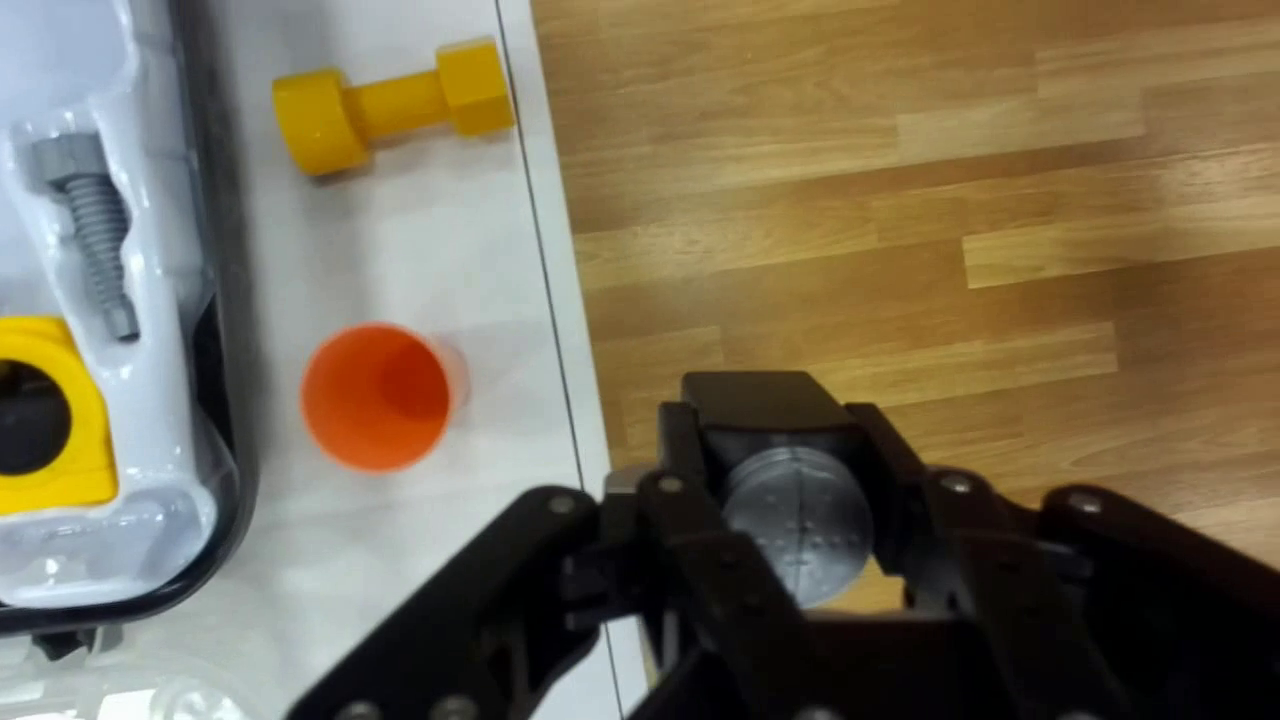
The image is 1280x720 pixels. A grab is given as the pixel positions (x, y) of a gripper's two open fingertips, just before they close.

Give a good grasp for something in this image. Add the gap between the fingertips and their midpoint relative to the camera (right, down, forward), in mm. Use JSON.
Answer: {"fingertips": [[392, 58], [422, 173]], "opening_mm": 37, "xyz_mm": [-75, -80, 237]}

